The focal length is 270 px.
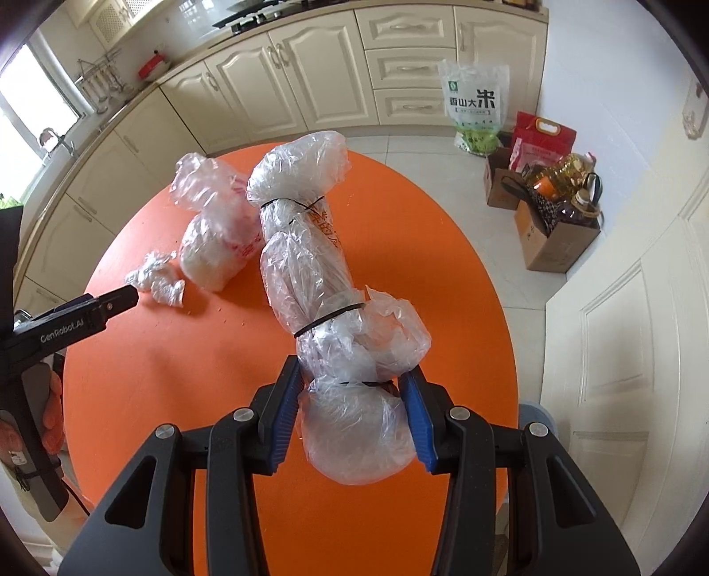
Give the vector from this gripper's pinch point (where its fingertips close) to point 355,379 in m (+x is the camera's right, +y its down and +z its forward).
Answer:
(0.001, -0.005, -0.036)

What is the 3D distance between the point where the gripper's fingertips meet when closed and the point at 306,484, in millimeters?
84

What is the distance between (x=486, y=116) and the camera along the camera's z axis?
0.903 m

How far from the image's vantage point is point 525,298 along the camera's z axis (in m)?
0.811

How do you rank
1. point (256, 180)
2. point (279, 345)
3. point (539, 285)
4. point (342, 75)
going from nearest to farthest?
point (256, 180) < point (279, 345) < point (539, 285) < point (342, 75)

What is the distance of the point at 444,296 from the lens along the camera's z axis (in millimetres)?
167

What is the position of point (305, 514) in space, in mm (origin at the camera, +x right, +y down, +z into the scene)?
(-26, 137, 124)

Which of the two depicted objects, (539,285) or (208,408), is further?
(539,285)

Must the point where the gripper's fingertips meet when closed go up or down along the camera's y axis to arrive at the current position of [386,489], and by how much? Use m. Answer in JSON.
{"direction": "down", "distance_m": 0.076}

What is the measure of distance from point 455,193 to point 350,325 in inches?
44.84

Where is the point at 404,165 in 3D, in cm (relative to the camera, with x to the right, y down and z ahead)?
(26.3, -58.9, 117.4)

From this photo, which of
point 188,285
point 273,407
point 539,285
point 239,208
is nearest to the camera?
point 273,407

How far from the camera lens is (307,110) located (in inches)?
47.73

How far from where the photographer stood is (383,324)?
0.100 meters

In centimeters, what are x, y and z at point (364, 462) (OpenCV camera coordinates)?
(0.6, 6.1, 8.3)

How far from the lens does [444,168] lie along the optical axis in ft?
3.679

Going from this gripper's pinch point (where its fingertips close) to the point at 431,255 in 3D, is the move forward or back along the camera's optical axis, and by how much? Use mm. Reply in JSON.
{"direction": "forward", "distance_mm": 52}

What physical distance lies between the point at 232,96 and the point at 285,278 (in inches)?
63.20

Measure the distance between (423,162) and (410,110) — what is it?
0.282 meters

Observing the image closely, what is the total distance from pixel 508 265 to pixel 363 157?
0.850m

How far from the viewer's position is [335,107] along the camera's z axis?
1.177 metres

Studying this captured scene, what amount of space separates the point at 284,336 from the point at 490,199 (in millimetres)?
1073

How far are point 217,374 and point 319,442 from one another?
0.410 ft

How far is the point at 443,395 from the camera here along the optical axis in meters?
0.085

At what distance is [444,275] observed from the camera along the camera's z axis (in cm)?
17.3

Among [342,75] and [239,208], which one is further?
[342,75]

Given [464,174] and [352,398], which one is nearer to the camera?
[352,398]
